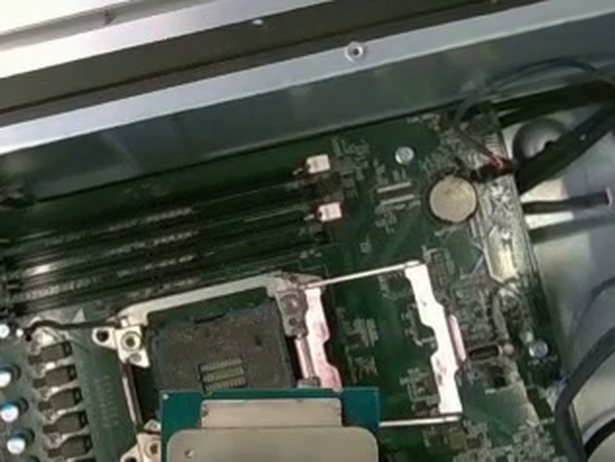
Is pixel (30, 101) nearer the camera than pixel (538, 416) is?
yep

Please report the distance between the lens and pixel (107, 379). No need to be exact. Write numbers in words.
three hundred twenty-six millimetres

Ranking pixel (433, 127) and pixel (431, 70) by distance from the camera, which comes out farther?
pixel (433, 127)

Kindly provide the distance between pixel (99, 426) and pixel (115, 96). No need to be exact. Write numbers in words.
one hundred eighty-six millimetres

